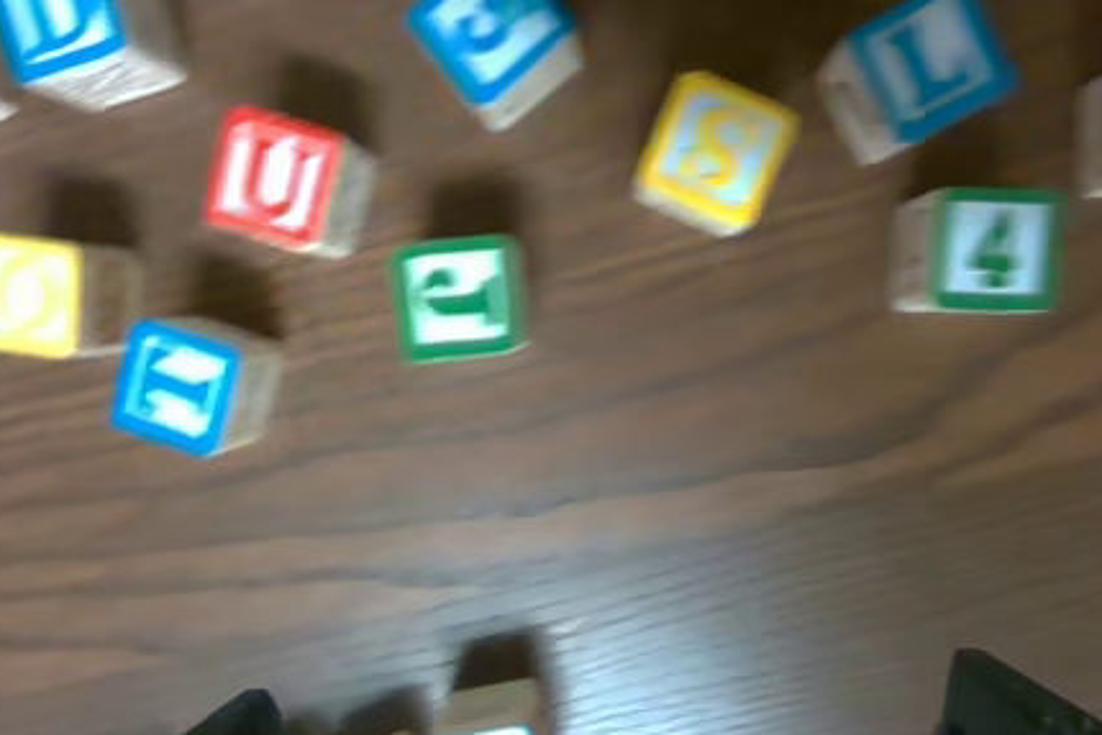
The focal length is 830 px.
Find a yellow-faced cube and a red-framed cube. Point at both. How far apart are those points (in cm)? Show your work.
Yellow-faced cube: at (52, 290), depth ≈ 22.0 cm
Red-framed cube: at (293, 180), depth ≈ 21.2 cm
Gap in the image plane ≈ 7.2 cm
Depth gap = 22.0 − 21.2 = 0.8 cm
Total distance = √(gap in the image plane² + depth gap²) = √(7.2² + 0.8²) = 7.2 cm
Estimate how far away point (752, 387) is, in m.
0.244
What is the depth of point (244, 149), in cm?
21.2
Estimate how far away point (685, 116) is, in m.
0.205
